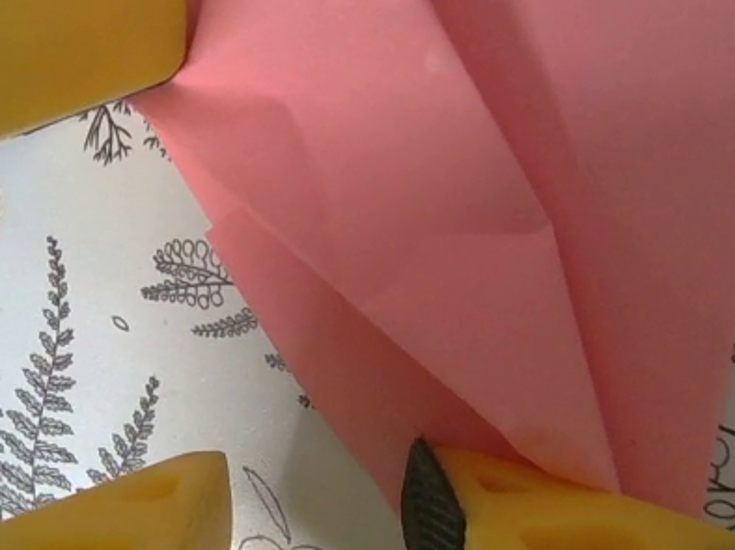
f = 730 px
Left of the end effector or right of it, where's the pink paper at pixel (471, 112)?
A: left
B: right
B

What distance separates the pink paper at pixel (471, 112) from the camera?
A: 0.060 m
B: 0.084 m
B

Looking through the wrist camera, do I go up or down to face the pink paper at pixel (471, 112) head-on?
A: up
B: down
A

